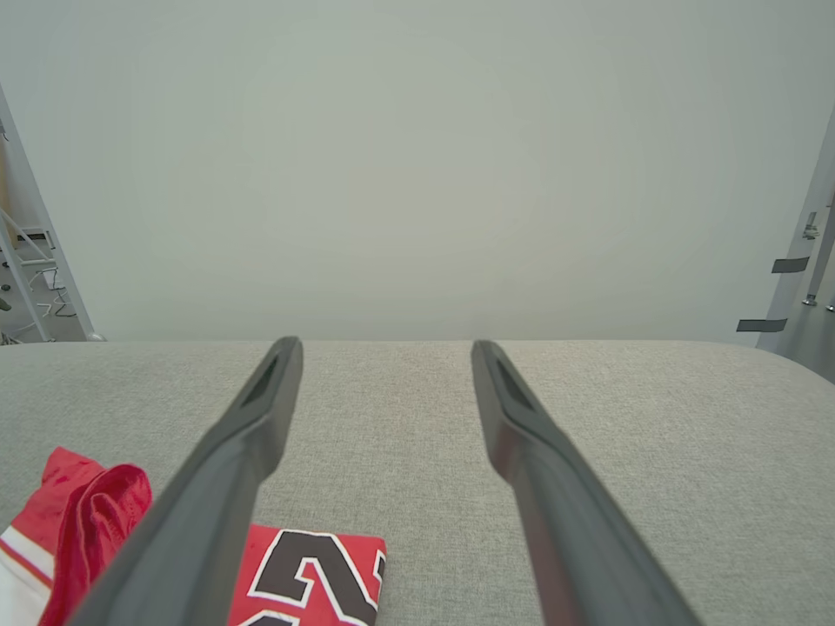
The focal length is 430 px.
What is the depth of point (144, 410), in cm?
38.8
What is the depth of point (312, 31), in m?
0.56
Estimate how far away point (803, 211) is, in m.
0.53
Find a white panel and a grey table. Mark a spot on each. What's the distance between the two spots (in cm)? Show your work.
White panel: pixel (424, 173), depth ≈ 60.8 cm
Grey table: pixel (685, 453), depth ≈ 29.6 cm
Gap in the image plane ≈ 33.2 cm
Depth gap = 60.8 − 29.6 = 31.2 cm
Total distance = √(gap in the image plane² + depth gap²) = √(33.2² + 31.2²) = 45.6 cm
